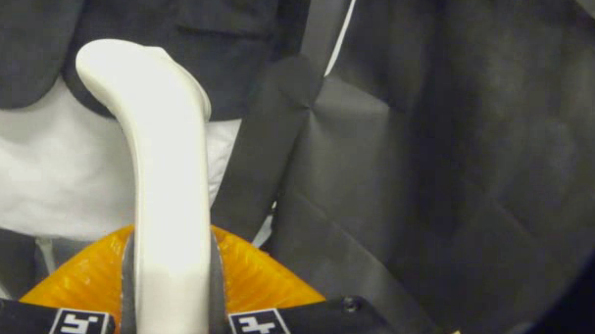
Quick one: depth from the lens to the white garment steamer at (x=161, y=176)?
11.0 centimeters.
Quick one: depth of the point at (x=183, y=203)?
11.1 centimeters.
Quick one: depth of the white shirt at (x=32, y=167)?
21.2 centimeters.
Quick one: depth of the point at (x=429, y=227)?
68.1 centimeters.
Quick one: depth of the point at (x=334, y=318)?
8.4 centimeters.
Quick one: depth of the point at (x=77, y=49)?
17.5 centimeters.
